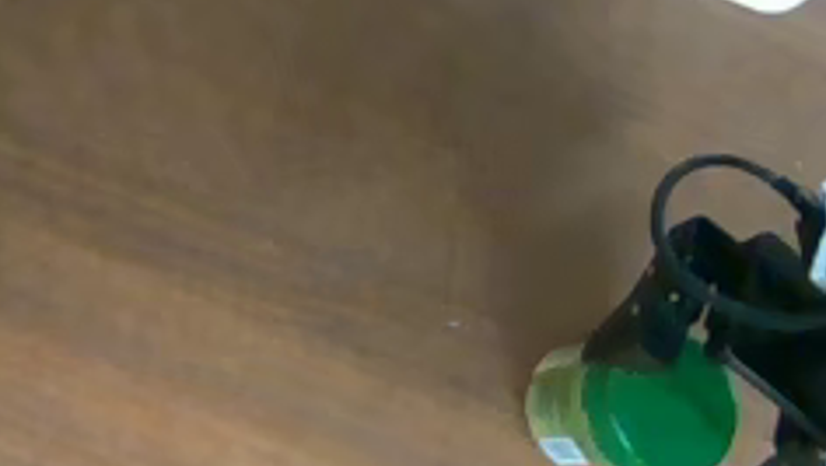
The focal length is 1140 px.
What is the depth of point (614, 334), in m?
0.490
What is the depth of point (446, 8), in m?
0.641
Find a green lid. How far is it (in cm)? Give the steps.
Location: (666, 411)
Endpoints: (592, 432), (732, 399)
Apparent span = sqrt((732 - 592)^2 + (432 - 399)^2) = 144 px
True span ≈ 6.0 cm
Distance = focal length * true span / apparent span = 1140 * 6.0 / 144 = 47.5 cm
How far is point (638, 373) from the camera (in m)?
0.474
